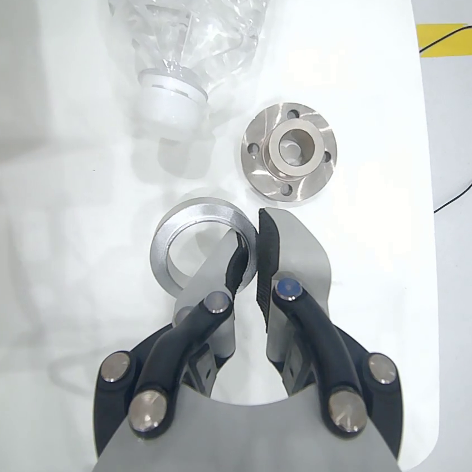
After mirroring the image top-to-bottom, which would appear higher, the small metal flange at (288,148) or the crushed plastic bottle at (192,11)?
The small metal flange.
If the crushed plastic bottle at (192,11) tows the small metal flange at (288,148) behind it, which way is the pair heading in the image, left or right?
Left.
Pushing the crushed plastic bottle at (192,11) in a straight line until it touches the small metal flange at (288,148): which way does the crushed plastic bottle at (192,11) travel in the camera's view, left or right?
Right.
